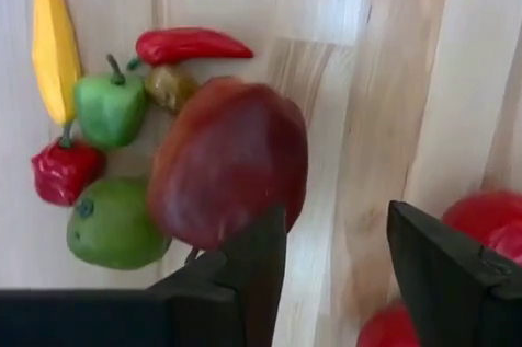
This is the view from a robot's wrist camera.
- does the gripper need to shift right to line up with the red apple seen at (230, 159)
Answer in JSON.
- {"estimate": false}
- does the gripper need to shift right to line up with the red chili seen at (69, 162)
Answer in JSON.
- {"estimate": false}
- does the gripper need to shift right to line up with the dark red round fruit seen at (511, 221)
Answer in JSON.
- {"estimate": true}
